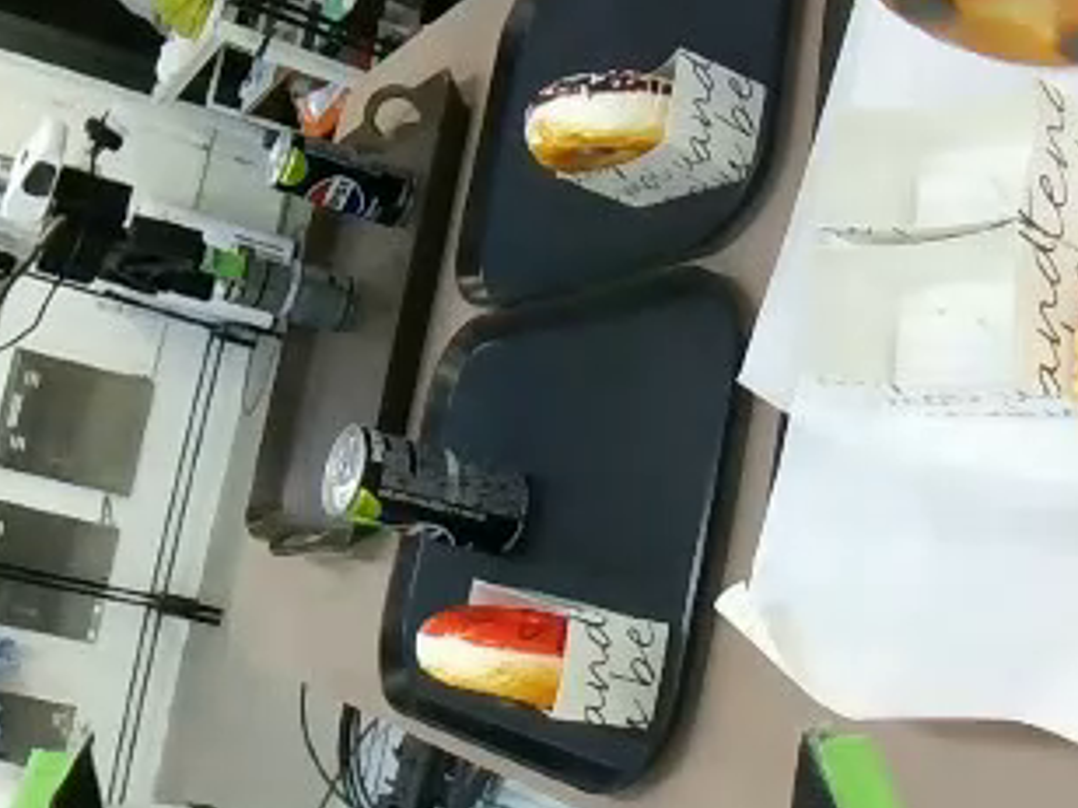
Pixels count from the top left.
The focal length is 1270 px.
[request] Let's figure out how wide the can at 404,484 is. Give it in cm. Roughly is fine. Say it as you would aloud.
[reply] five centimetres
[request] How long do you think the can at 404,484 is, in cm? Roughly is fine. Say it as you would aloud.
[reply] twelve centimetres
